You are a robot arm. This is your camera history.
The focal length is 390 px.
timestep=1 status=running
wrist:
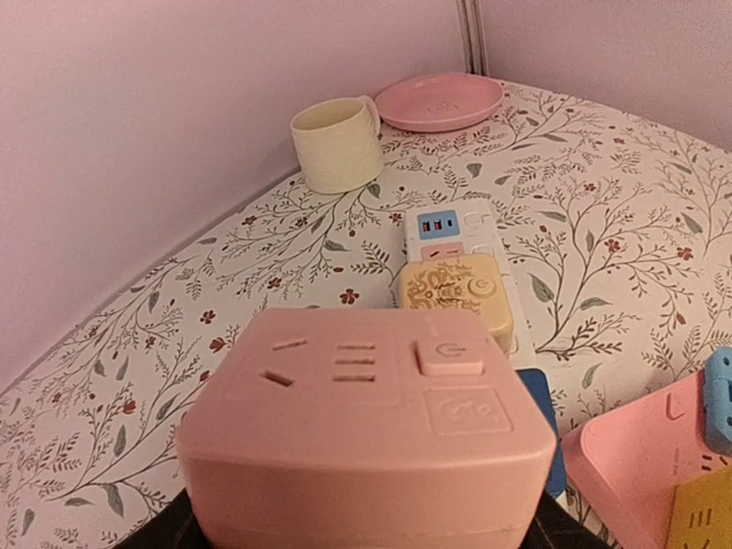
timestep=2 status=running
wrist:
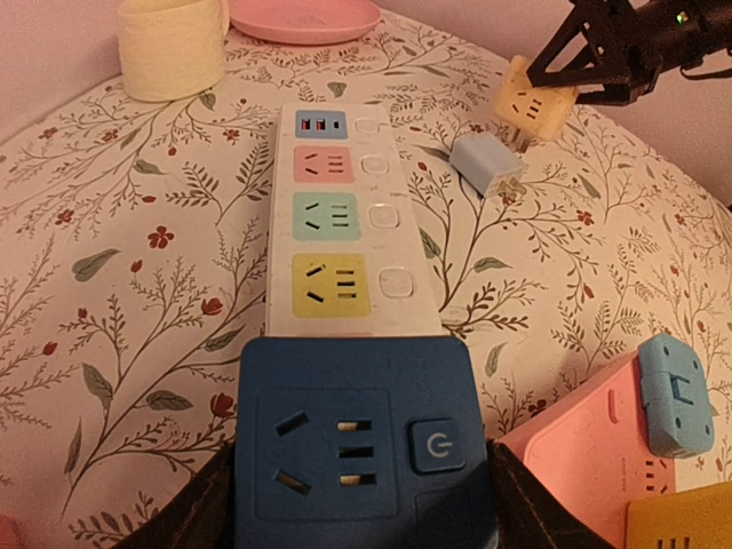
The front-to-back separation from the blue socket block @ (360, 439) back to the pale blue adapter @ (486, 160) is 17.9 cm.
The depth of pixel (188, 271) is 20.2 cm.
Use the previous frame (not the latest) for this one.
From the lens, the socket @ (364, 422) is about 5.7 cm away.
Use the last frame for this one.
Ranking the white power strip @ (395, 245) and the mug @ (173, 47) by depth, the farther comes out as the mug.
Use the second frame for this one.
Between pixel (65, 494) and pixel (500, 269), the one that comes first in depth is pixel (65, 494).
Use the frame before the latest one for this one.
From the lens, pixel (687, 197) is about 31.5 cm away.
